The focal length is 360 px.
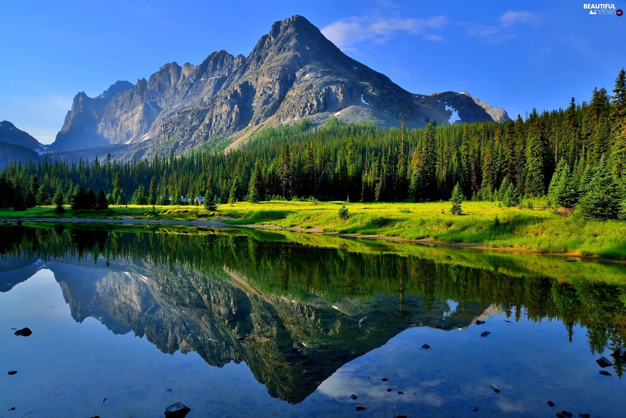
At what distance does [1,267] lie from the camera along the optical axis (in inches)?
1025

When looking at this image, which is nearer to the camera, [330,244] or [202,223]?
[330,244]

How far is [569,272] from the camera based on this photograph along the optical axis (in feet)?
86.7

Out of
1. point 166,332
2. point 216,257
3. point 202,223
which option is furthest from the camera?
point 202,223

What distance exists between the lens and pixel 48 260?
3012 centimetres

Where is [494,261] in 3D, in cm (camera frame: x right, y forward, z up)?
(1554, 3117, -452)

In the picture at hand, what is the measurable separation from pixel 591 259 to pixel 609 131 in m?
60.9

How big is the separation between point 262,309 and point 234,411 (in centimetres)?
813

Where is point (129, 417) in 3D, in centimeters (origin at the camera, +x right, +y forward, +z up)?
(-403, 796, -457)

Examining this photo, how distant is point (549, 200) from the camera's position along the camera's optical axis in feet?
227

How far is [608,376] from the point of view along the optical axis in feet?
33.9

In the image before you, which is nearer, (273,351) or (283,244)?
(273,351)

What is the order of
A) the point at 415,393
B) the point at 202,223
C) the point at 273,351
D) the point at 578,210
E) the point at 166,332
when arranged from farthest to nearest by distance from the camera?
the point at 202,223 > the point at 578,210 > the point at 166,332 > the point at 273,351 > the point at 415,393

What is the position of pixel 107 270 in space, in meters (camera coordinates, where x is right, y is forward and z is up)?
(-14.60, 25.80, -4.36)

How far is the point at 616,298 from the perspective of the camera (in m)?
19.0

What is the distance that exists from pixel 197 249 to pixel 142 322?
77.6 feet

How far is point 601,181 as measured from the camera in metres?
39.8

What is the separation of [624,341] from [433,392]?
898 cm

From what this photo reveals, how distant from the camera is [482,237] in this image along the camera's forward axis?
41719mm

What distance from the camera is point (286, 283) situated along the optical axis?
73.5ft

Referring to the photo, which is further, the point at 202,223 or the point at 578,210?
the point at 202,223

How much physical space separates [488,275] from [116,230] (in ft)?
198

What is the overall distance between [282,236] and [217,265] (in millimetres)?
25974
